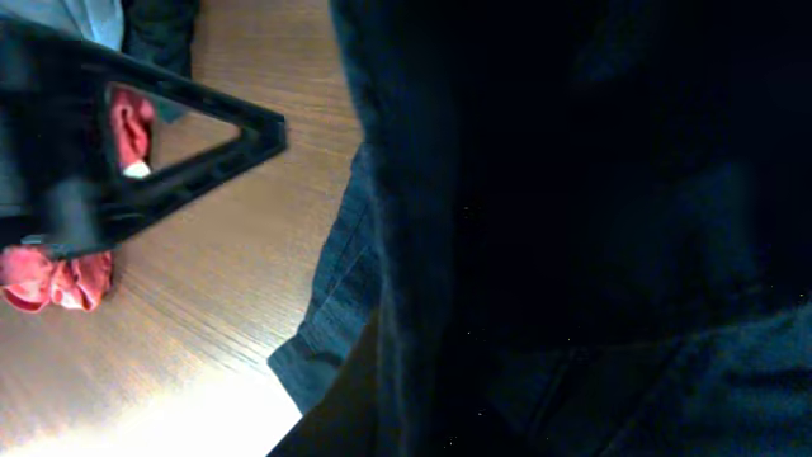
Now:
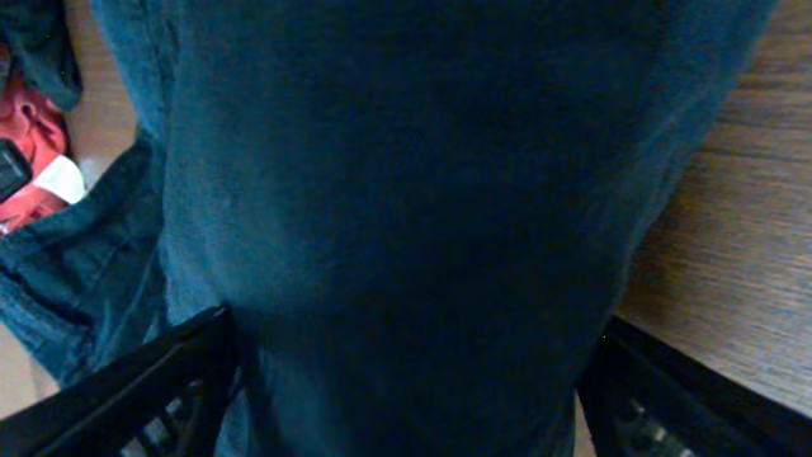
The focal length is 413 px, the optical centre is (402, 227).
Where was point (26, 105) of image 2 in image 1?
[125, 109]
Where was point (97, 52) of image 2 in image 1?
[222, 77]
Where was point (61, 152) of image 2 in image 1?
[141, 157]
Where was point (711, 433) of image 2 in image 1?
on the gripper
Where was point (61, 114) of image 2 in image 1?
[149, 124]
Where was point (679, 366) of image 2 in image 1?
on the gripper
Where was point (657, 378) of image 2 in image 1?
on the gripper
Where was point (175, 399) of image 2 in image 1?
on the gripper
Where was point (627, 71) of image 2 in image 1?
out of view
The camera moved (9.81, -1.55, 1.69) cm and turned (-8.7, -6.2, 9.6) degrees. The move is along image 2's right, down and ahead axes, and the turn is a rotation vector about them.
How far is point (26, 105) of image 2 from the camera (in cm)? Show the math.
In image 1: (125, 109)
Lens distortion: small
Corrected for the turn = (125, 109) rotated by (8.7, 6.2, -9.6) degrees = (155, 93)
Disparity in x = 155 - 26 = 129 px
Pixels from centre = 155 - 402 = -247 px
Depth = (focal length · move right - pixels from centre · move ahead) / disparity = (413 · 9.81 - (-247) · 1.69) / 129 = (4051.53 - (-417.43)) / 129 = 4468.96 / 129 = 34.6 cm
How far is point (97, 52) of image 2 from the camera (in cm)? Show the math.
In image 1: (222, 77)
Lens distortion: small
Corrected for the turn = (222, 77) rotated by (8.7, 6.2, -9.6) degrees = (236, 40)
Disparity in x = 236 - 97 = 139 px
Pixels from centre = 236 - 402 = -166 px
Depth = (focal length · move right - pixels from centre · move ahead) / disparity = (413 · 9.81 - (-166) · 1.69) / 139 = (4051.53 - (-280.54)) / 139 = 4332.07 / 139 = 31.2 cm
